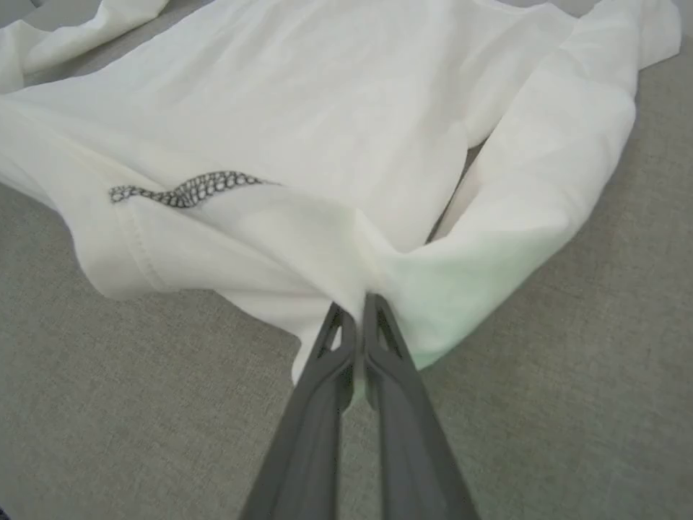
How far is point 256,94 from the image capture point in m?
0.244

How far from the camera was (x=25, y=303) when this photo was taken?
20.0cm

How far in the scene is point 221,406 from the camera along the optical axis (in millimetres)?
159

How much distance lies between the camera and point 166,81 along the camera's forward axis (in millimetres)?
266

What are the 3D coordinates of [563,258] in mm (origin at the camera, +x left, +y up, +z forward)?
(-104, 0, 167)

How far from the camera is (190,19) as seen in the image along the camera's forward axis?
0.326m

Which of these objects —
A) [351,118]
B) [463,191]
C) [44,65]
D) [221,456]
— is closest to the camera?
[221,456]

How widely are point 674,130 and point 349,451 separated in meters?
0.259

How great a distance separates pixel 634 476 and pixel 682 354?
56mm

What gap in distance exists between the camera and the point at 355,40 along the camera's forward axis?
0.845 feet

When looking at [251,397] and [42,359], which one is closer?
[251,397]

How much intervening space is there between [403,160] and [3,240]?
25.0cm

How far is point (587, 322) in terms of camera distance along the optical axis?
151 millimetres

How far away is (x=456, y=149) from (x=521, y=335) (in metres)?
0.104

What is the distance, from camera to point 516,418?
139 mm

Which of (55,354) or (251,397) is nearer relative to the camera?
(251,397)

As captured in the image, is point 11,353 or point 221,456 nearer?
point 221,456

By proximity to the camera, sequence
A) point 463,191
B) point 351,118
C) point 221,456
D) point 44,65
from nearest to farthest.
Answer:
point 221,456
point 463,191
point 351,118
point 44,65

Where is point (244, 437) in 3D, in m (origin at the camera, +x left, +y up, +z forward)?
(0.043, -0.076, 0.153)

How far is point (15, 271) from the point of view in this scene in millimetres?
210

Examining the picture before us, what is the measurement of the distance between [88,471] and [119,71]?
0.957 ft

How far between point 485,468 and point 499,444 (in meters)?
0.010

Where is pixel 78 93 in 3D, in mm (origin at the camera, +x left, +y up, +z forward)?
(206, 128, 274)
